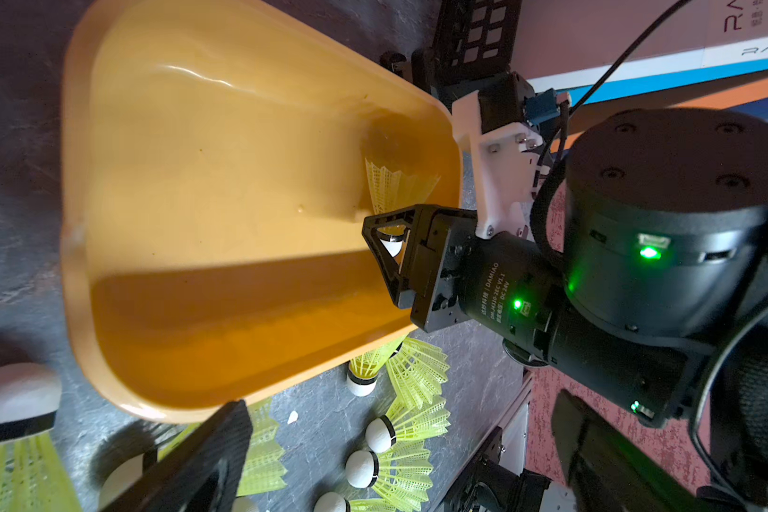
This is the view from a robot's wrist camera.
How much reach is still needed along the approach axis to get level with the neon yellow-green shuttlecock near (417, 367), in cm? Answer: Around 15.6 centimeters.
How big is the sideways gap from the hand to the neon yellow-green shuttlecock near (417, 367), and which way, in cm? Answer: Right: 1.5 centimeters.
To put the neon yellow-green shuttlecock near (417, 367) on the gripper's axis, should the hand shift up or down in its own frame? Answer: Down.
